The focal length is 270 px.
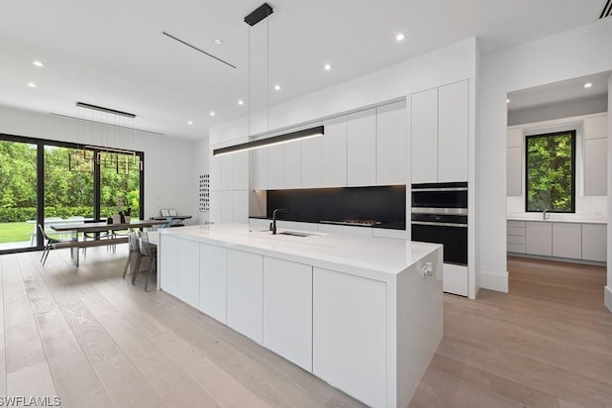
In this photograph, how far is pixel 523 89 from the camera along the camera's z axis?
3263mm

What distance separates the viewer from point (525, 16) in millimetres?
2695

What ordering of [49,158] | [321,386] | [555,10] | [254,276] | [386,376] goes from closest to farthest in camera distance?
1. [386,376]
2. [321,386]
3. [254,276]
4. [555,10]
5. [49,158]

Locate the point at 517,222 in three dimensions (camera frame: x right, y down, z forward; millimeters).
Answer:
(4178, 359, 5204)

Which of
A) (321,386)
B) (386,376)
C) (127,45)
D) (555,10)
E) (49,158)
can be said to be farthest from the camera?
(49,158)

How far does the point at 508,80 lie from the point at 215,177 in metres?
6.11

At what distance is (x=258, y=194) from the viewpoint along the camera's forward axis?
620 centimetres

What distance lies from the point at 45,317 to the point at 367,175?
417 cm

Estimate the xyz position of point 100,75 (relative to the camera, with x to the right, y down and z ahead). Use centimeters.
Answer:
(-307, -192, 399)

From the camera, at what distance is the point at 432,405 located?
153 cm

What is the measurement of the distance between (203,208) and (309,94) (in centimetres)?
533

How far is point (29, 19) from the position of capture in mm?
2736

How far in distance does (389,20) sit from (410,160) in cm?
164

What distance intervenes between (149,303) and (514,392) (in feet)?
11.1

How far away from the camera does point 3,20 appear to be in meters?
2.76

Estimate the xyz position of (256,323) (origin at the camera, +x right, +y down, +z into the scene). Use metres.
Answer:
(-0.40, 0.96, 2.17)

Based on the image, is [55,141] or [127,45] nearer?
[127,45]

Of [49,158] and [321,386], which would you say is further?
[49,158]

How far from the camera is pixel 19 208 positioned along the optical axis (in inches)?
225

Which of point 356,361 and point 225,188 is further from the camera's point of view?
point 225,188

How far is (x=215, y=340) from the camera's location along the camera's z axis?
2.28 metres

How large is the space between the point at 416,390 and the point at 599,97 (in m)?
5.67

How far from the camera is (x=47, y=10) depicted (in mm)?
2607
